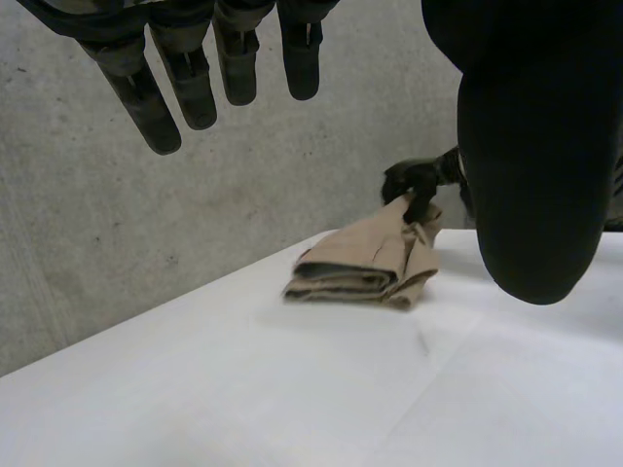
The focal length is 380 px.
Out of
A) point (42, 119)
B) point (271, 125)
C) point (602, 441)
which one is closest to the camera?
point (602, 441)

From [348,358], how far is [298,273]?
0.19m

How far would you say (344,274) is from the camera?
54.1cm

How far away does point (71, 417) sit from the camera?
0.41 metres

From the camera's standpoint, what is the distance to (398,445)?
0.947 ft

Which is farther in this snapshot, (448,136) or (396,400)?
(448,136)

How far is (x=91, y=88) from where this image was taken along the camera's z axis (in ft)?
2.07

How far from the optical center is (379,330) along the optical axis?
45.9 centimetres

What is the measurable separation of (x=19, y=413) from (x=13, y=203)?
0.986 feet

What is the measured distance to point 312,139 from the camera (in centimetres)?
99.8

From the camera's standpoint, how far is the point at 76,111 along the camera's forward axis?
0.62 m

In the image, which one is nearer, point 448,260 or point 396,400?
point 396,400

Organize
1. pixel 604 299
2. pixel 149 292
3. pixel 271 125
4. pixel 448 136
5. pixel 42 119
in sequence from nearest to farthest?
pixel 604 299, pixel 42 119, pixel 149 292, pixel 271 125, pixel 448 136

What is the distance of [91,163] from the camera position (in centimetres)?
63.4

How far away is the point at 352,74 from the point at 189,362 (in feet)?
3.05

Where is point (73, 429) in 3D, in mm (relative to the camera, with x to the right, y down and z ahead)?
(-247, 199, 391)

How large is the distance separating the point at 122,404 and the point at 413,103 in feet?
4.14

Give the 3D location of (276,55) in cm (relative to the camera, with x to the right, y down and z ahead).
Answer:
(-8.4, -43.0, 90.3)

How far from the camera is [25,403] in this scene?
46.7 centimetres

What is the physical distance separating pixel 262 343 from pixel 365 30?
1022mm

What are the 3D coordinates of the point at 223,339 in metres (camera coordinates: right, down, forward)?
(-0.122, 0.140, 0.522)

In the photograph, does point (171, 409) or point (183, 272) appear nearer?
point (171, 409)

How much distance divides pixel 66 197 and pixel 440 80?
1.36 m
